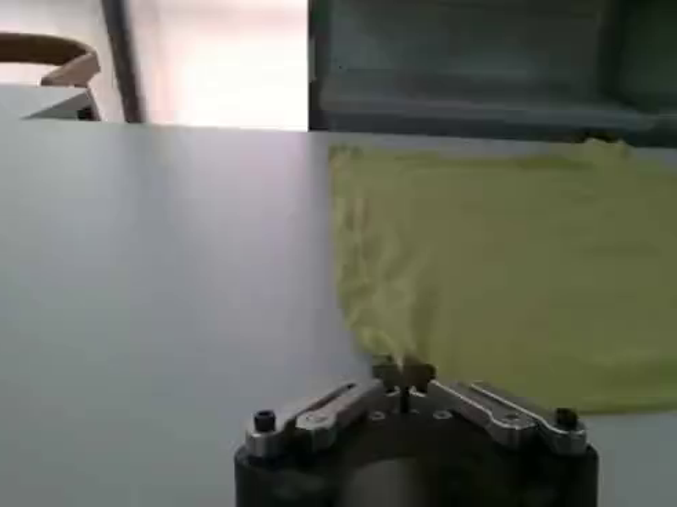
What depth does the camera see the point at <15, 35> at? (in metres) Just the number. Answer: 1.532
What depth does the camera see the point at <633, 124> at? (in metres) Just the number. Answer: 1.146
What depth does the camera see the point at <155, 356> at? (in metres) Just the number. Answer: 0.250
What depth does the camera see the point at <269, 349> at? (in metres) Just the number. Answer: 0.256
What depth does the camera see the point at <630, 285> at? (in metres) Just the number. Answer: 0.317
What depth does the camera see the point at <64, 54> at? (in metres) Just the number. Answer: 1.532
